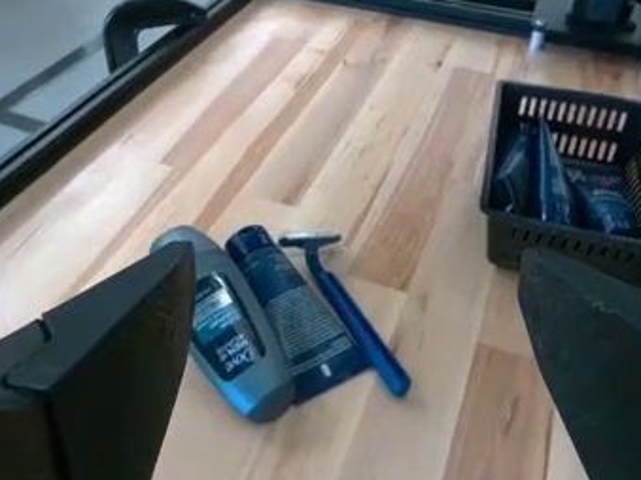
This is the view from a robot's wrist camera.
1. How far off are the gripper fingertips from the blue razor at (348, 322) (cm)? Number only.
23.4
